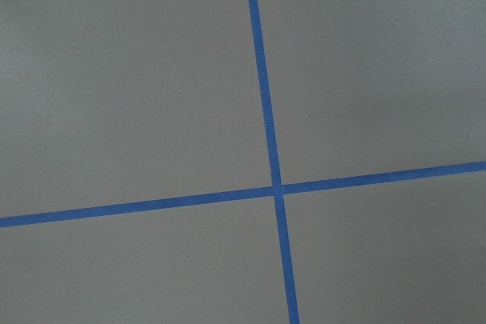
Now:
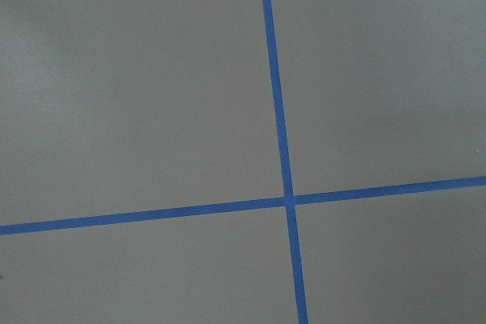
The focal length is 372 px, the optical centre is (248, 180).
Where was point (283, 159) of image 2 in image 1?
[271, 149]
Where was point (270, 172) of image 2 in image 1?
[258, 162]
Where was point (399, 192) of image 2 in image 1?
[390, 179]
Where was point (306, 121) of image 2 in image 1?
[294, 110]
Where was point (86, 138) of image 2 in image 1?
[78, 132]
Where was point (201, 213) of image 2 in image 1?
[191, 203]
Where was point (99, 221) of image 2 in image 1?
[92, 213]
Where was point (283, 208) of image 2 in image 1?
[271, 197]
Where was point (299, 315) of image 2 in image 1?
[289, 304]
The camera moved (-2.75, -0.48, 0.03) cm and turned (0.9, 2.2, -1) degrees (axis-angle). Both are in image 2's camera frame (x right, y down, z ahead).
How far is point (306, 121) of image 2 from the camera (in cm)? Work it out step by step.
Same point in image 1: (294, 110)
Lens distortion: small
Without the rotation = (294, 110) rotated by (-0.9, -2.2, 1) degrees = (281, 117)
Disparity in x = 281 - 306 = -25 px
Pixels from centre = 281 - 248 = 33 px
Depth = (focal length * move right - pixels from centre * move ahead) / disparity = (372 * (-2.75) - 33 * 0.03) / (-25) = (-1023 - 0.99) / (-25) = -1023.99 / (-25) = 41.0 cm
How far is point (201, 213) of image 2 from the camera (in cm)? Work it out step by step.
Same point in image 1: (191, 203)
Lens distortion: small
Without the rotation = (191, 203) rotated by (-0.9, -2.2, 1) degrees = (176, 208)
Disparity in x = 176 - 201 = -25 px
Pixels from centre = 176 - 248 = -72 px
Depth = (focal length * move right - pixels from centre * move ahead) / disparity = (372 * (-2.75) - (-72) * 0.03) / (-25) = (-1023 - (-2.16)) / (-25) = -1020.84 / (-25) = 40.8 cm
